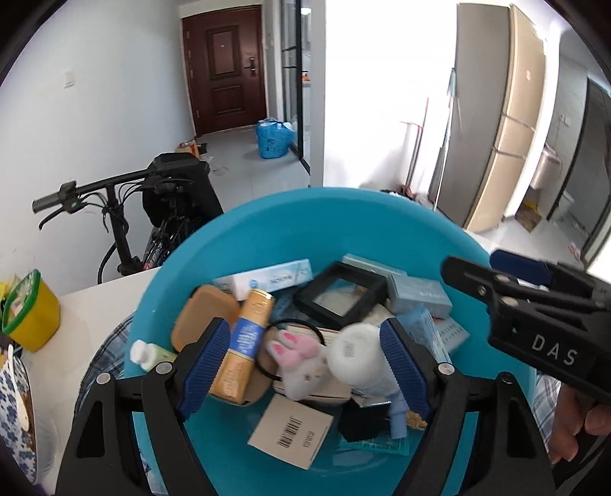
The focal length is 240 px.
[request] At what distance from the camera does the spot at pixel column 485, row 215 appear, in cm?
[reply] 136.8 cm.
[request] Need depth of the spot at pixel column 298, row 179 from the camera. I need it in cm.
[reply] 201.1 cm.
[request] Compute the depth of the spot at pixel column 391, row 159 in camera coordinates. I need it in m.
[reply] 1.466 m.
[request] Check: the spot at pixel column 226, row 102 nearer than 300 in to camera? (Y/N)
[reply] Y.
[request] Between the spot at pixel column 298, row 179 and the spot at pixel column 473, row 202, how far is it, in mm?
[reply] 1453 mm.
